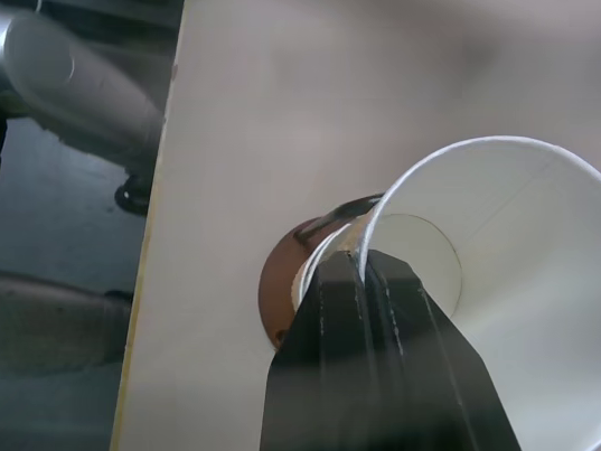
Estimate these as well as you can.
Who's closer to the camera, the surface at x=444, y=228 or the surface at x=276, y=15?
[A] the surface at x=444, y=228
[B] the surface at x=276, y=15
=> A
Who's closer to the camera, the surface at x=442, y=244 or the surface at x=119, y=404?
[A] the surface at x=442, y=244
[B] the surface at x=119, y=404
=> A
Who's closer to the camera, the surface at x=139, y=291 or the surface at x=351, y=292?
[A] the surface at x=351, y=292
[B] the surface at x=139, y=291
=> A
How far from the camera would you say the surface at x=159, y=203 is?
[A] 11.2 inches
[B] 6.0 inches
=> A
I'm wondering how far the surface at x=139, y=291 is from the surface at x=159, y=203.
[A] 2.2 inches
[B] 1.4 inches
[C] 3.5 inches
[D] 0.9 inches
=> A
Any idea how far the surface at x=119, y=404 is from the surface at x=351, y=292?
[A] 40.1 inches
[B] 5.0 inches
[C] 10.0 inches
[D] 20.0 inches
=> C
